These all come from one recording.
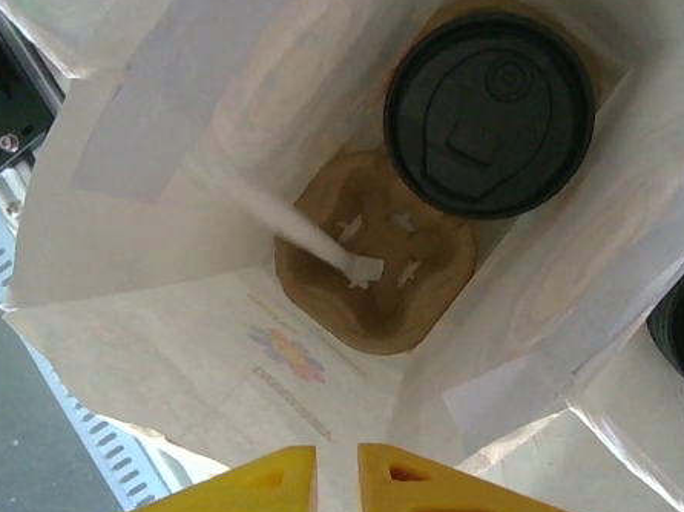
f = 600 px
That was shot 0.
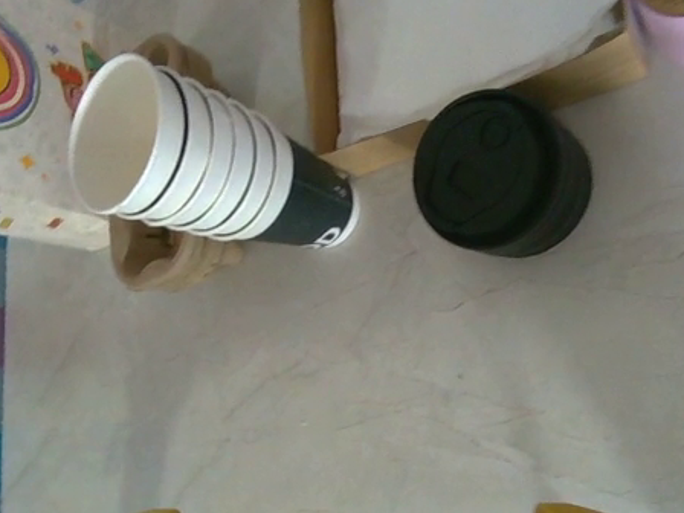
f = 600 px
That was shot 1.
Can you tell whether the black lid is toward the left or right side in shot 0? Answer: right
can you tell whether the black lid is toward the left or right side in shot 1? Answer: right
